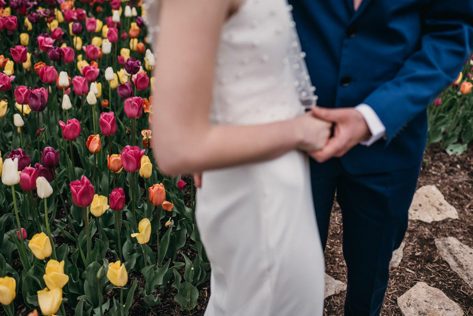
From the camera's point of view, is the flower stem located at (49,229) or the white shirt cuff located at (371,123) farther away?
the flower stem
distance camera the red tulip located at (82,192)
approx. 1.39 metres
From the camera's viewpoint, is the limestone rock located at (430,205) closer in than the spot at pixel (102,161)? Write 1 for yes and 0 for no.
0
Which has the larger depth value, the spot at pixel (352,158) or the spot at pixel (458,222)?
the spot at pixel (458,222)
